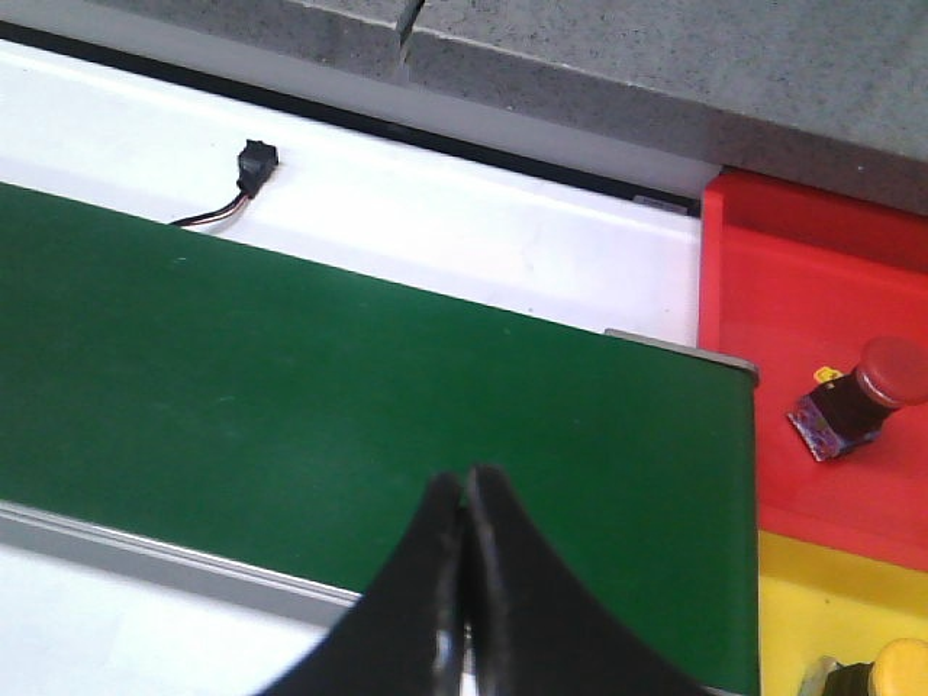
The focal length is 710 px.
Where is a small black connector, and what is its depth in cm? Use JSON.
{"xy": [258, 155], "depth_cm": 47.2}
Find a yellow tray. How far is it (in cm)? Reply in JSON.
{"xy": [833, 602], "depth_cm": 35.9}
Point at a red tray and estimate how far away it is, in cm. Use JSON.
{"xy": [814, 274], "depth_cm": 48.7}
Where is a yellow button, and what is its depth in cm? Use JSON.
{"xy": [901, 667], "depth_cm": 27.2}
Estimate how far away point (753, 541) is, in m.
0.304
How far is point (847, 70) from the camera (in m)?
0.465
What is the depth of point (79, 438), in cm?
28.9
